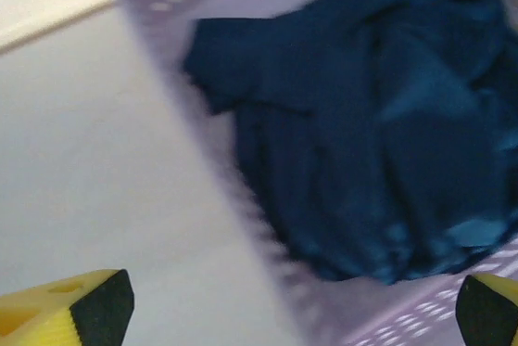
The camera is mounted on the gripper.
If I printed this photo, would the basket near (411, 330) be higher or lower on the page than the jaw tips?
The basket near (411, 330) is lower in the photo.
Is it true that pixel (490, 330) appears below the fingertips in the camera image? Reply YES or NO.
YES.
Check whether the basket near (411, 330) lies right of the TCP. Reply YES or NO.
YES.
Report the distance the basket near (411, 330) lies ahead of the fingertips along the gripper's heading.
0.070 m from the fingertips.
